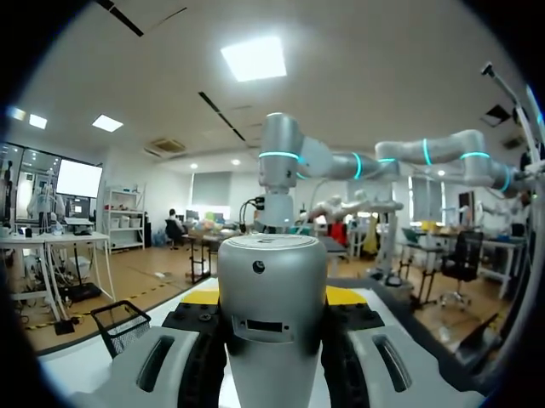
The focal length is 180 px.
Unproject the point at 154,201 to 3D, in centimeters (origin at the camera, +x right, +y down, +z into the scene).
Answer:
(-358.0, -25.4, 441.9)

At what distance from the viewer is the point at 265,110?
8.273ft

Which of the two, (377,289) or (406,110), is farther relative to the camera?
(406,110)

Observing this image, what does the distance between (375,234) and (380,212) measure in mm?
2446

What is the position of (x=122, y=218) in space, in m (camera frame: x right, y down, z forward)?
(-3.716, 0.181, 3.158)

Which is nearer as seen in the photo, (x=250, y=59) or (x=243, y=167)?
(x=250, y=59)

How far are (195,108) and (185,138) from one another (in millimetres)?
1292

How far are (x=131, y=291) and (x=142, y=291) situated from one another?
162mm

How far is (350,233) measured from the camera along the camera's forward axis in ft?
14.181

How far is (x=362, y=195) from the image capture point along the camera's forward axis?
139.5 centimetres

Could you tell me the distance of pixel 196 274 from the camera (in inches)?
93.08

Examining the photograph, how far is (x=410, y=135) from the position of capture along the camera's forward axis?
2.552 metres

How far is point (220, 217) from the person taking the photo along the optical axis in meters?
5.128

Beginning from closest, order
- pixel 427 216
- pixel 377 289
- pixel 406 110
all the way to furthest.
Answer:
pixel 377 289, pixel 406 110, pixel 427 216

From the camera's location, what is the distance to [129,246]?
11.394 ft

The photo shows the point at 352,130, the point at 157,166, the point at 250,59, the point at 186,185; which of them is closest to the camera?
the point at 250,59

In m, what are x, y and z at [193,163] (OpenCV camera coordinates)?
(-2.375, -1.346, 4.663)

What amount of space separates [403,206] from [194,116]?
332.6cm

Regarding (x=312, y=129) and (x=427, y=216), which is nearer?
(x=312, y=129)

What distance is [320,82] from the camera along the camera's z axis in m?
1.758

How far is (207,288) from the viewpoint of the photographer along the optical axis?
1.708 feet

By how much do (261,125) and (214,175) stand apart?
9.259 ft

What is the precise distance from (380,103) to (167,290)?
153.22 inches
